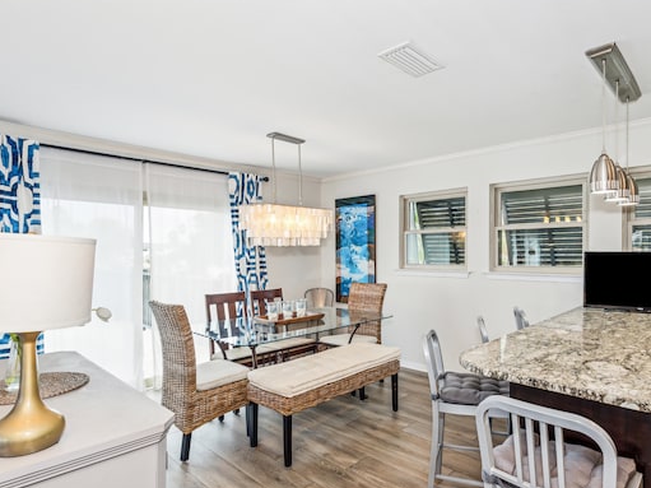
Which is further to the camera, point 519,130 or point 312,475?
point 519,130

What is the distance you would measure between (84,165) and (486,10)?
141 inches

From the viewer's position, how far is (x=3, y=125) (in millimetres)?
3441

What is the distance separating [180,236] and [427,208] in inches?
108

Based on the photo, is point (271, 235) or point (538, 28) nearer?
point (538, 28)

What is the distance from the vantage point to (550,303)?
11.8ft

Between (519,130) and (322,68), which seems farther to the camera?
(519,130)

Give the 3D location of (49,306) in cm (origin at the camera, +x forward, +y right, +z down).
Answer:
(107, -68, 16)

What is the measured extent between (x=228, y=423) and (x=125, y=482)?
2.30 metres

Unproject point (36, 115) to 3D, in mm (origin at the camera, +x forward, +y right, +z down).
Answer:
(3249, -2140, -954)

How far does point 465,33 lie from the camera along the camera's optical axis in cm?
192

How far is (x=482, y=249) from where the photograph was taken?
4081 millimetres

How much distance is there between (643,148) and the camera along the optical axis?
123 inches

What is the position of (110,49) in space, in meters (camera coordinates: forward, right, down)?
(2.19, -1.08, -0.98)

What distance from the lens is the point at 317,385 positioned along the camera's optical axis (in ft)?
9.24

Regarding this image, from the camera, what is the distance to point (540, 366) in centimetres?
152

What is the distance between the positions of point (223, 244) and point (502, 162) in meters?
3.12

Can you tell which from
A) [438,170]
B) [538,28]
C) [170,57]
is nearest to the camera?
[538,28]

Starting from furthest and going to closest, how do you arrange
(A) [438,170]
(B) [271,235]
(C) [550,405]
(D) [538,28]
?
(A) [438,170] > (B) [271,235] > (D) [538,28] > (C) [550,405]

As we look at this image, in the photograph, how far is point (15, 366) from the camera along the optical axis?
5.28ft

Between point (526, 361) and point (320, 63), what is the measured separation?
182cm

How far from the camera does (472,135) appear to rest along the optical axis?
3.61 m

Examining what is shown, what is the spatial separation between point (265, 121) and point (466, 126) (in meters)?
1.65
